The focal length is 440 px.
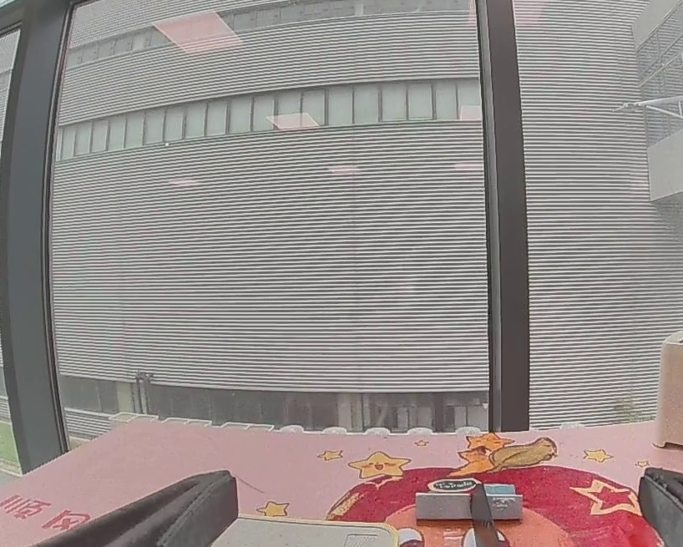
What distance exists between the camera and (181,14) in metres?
1.198

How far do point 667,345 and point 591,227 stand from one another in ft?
1.600

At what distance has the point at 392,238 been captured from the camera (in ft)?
3.430

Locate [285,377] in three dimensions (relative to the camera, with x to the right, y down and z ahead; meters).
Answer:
(-0.146, 0.265, 1.121)

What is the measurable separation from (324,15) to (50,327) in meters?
1.259

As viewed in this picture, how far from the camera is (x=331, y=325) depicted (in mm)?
1087

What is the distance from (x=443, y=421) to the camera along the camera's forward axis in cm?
102.4

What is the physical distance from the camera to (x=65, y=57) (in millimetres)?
1324

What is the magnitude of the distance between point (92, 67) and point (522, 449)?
159.0 cm

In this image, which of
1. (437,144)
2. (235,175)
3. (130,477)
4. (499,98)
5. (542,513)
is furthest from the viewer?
(235,175)

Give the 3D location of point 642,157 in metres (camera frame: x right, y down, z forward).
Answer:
(0.722, -0.287, 0.893)

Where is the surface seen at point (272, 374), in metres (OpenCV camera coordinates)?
(-0.179, 0.258, 1.129)

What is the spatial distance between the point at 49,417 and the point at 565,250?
161.7 cm

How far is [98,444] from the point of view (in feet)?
2.218

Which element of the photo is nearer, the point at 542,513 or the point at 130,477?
the point at 542,513

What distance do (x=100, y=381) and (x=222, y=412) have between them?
17.14 inches

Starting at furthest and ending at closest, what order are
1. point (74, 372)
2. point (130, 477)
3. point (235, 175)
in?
point (74, 372), point (235, 175), point (130, 477)

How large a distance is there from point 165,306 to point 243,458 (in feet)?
2.257

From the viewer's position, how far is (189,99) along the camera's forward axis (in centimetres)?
118.4

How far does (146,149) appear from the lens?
1222 millimetres

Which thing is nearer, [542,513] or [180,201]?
[542,513]

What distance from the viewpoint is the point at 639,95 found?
889mm

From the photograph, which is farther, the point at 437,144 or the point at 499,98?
the point at 437,144
